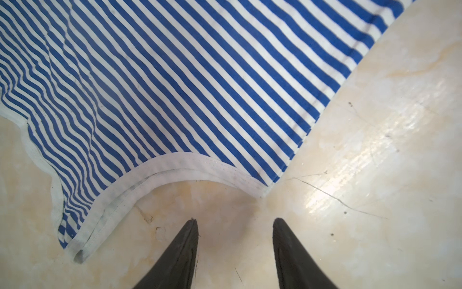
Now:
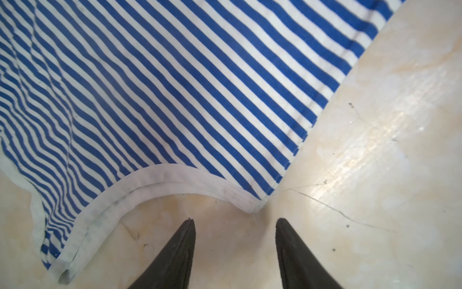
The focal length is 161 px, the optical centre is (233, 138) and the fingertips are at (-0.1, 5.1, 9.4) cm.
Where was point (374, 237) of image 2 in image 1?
[368, 223]
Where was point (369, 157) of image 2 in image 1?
[365, 150]
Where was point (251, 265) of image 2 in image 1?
[256, 247]
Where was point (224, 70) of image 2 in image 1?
[238, 70]
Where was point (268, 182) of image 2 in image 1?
[275, 171]
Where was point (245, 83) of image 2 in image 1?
[257, 82]
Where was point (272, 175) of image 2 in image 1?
[278, 164]
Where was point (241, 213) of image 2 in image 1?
[249, 198]
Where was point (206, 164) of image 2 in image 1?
[218, 153]
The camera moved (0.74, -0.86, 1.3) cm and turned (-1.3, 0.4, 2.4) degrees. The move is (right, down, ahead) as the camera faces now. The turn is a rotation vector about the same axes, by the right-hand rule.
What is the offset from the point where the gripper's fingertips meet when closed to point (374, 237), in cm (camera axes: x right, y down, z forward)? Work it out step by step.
In image 1: (368, 223)
Lens distortion: small
Corrected for the turn = (368, 223) rotated by (1.3, -0.4, -2.4) degrees = (368, 212)
Shift in y = 212 - 237 = -25 px
Pixels from centre = 212 - 138 = 74 px
Depth = (focal length * move down - pixels from centre * move ahead) / shift = (161 * (-0.86) - 74 * 1.3) / (-25) = (-138.46 - 96.2) / (-25) = -234.66 / (-25) = 9.4 cm
Right of the camera: about 8.2 cm
Down from the camera: about 5.4 cm
From the fingertips = (right, down, depth) - fingertips = (8.2, 5.4, 9.4) - (-0.1, 5.1, 9.4) = (8.3, 0.3, 0.0) cm
Would the fingertips close on that exact spot? no
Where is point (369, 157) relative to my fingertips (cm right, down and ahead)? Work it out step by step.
In image 1: (365, 150)
Lens distortion: small
Corrected for the turn = (365, 150) rotated by (1.3, -0.4, -2.4) degrees = (363, 141)
Shift in y = 141 - 157 = -16 px
Pixels from centre = 141 - 138 = 3 px
Depth = (focal length * move down - pixels from centre * move ahead) / shift = (161 * (-0.86) - 3 * 1.3) / (-16) = (-138.46 - 3.9) / (-16) = -142.36 / (-16) = 8.9 cm
Right of the camera = (x - centre x) * depth / focal length = (369 - 233) * 8.9 / 161 = 7.5 cm
Down from the camera = (y - centre y) * depth / focal length = (157 - 138) * 8.9 / 161 = 1.1 cm
From the fingertips = (right, down, depth) - fingertips = (7.5, 1.1, 8.9) - (-0.1, 5.1, 9.4) = (7.6, -4.0, -0.5) cm
Would the fingertips close on that exact spot? no
